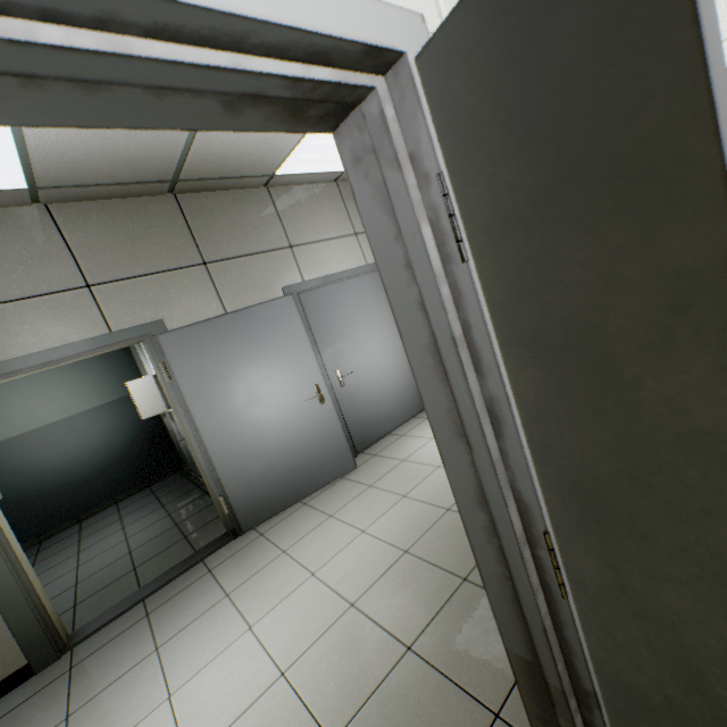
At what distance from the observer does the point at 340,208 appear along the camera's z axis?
466cm

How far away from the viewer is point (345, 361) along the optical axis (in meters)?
4.48

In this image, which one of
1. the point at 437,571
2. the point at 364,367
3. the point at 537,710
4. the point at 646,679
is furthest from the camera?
the point at 364,367

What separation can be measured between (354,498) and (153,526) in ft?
9.27

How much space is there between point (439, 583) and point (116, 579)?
129 inches

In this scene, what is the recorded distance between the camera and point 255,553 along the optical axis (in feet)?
10.4

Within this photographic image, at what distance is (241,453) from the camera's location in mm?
3504

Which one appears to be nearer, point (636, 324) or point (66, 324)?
point (636, 324)

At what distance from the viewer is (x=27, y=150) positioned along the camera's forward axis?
2277 mm

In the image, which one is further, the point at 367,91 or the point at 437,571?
the point at 437,571

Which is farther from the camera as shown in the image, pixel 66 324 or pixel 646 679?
pixel 66 324

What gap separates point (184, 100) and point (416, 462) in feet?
11.8

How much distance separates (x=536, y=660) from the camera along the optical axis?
38.5 inches

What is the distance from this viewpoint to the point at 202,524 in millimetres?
4102

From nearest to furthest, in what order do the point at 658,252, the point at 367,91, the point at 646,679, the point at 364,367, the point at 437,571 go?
1. the point at 658,252
2. the point at 367,91
3. the point at 646,679
4. the point at 437,571
5. the point at 364,367

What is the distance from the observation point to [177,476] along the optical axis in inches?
249

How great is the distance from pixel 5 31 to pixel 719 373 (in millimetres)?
893

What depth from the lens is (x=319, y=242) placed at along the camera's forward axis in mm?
4430

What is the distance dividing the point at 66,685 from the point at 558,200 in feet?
12.4

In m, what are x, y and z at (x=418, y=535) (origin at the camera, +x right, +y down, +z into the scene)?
(0.40, 1.26, 2.65)

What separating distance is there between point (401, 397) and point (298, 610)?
302 cm

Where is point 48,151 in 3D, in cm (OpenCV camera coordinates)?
(-203, -136, 234)

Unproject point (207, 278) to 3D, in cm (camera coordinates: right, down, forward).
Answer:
(-155, -84, 360)
